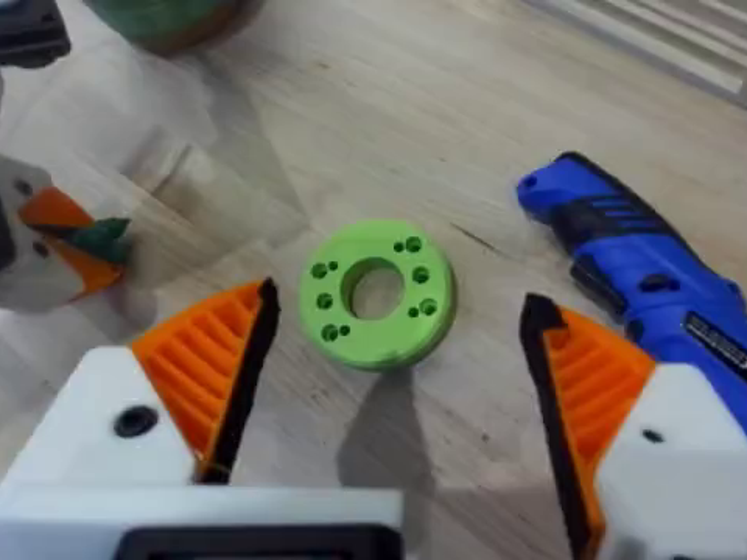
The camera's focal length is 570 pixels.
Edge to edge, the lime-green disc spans 3.5 inches.
